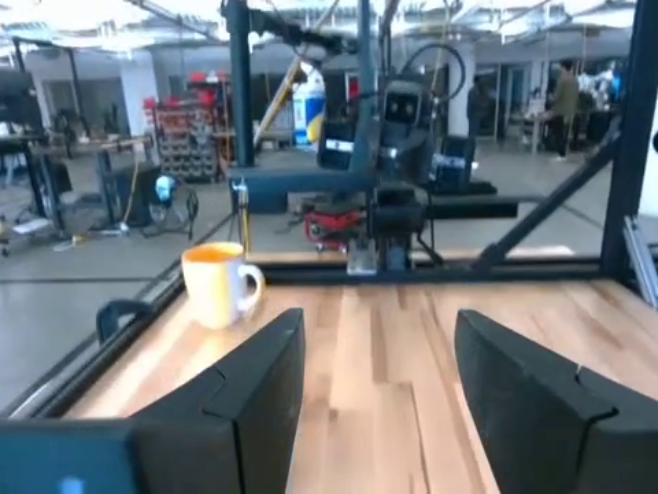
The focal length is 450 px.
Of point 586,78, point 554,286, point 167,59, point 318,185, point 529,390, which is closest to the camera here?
point 529,390

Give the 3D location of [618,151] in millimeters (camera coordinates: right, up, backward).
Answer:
(431, 142, -643)

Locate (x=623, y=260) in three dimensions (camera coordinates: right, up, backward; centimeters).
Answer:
(47.0, -2.1, -69.0)

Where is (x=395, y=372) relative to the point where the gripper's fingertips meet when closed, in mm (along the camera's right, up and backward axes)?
(63, -123, -394)

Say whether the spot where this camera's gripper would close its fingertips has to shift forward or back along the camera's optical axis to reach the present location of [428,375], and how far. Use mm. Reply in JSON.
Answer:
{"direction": "forward", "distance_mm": 384}

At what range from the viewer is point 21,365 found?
7.235 feet

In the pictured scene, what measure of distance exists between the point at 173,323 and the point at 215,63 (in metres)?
4.314

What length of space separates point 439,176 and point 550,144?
14.084ft

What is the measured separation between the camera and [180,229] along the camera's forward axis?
416.7cm

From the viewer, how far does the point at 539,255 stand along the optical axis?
0.781 m

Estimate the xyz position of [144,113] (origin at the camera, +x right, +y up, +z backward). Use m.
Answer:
(-1.768, 1.283, -4.308)

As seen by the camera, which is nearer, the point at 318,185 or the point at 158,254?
the point at 318,185

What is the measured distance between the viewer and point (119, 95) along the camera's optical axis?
176.10 inches

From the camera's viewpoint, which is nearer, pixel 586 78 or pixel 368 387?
pixel 368 387

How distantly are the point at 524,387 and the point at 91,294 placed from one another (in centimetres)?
339.4

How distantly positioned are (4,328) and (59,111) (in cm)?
263.2

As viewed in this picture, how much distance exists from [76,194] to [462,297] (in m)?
4.755

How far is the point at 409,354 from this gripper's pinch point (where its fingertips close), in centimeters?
44.9

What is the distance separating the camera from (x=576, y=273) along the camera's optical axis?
72.2 cm

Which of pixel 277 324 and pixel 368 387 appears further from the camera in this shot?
pixel 368 387

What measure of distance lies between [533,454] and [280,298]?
2.150 ft

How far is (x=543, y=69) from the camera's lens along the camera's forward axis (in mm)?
4100

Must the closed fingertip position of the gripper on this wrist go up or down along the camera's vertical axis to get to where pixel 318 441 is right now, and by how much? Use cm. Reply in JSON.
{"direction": "down", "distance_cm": 15.7}

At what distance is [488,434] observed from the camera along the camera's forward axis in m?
0.086

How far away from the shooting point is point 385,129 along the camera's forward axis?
21.41 inches

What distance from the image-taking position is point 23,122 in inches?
150.62

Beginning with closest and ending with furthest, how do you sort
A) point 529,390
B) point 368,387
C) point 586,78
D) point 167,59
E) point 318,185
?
point 529,390
point 368,387
point 318,185
point 586,78
point 167,59
